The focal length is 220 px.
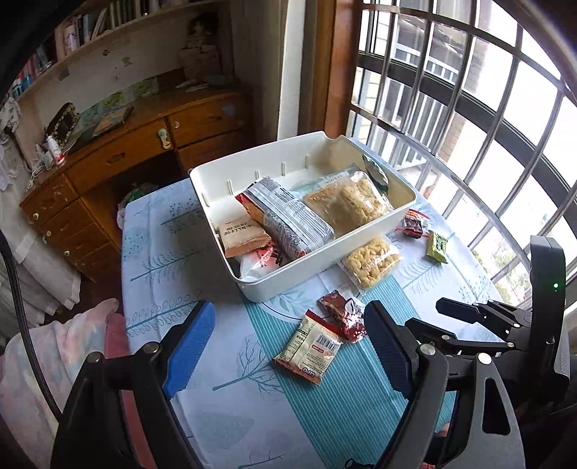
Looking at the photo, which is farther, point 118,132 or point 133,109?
point 133,109

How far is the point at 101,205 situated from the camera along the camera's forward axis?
0.804 metres

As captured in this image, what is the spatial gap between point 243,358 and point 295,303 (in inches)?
4.08

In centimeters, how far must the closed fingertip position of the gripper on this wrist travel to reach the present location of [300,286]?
19.0

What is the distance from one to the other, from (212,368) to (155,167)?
3.993ft

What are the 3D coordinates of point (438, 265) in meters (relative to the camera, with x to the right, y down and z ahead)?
(0.279, 0.038, 0.339)

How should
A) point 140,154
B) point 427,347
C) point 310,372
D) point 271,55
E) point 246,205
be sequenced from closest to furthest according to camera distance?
point 427,347 → point 310,372 → point 246,205 → point 271,55 → point 140,154

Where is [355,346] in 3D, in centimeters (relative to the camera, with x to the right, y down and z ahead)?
(9.2, 13.6, 26.6)

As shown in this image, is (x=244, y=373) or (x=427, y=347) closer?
(x=427, y=347)

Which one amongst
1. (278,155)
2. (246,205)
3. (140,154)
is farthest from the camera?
(140,154)

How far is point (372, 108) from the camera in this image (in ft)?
1.959

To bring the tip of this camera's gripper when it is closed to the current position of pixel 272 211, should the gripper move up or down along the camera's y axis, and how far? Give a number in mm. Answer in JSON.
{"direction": "up", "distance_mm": 81}

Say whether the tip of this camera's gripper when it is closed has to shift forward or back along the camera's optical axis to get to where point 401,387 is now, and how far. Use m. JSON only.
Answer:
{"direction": "back", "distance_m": 0.068}

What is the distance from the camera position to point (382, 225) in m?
0.307

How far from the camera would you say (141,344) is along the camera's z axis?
25.2 centimetres

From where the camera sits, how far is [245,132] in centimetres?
84.1

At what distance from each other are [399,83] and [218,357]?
743 millimetres

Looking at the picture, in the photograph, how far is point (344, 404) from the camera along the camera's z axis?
220 mm

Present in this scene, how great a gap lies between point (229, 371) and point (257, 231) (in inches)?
7.51

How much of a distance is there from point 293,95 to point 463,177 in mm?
560

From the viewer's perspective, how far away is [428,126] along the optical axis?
0.430 m

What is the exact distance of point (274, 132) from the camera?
68.3 centimetres

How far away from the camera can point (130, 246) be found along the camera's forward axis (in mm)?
350

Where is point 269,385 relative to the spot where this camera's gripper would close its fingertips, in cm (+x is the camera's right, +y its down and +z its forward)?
(-2.1, 14.0, 10.6)

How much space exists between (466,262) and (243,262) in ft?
1.398

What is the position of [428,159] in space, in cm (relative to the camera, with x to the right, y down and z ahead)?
(37.1, -22.4, 46.2)

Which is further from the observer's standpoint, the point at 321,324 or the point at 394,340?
the point at 321,324
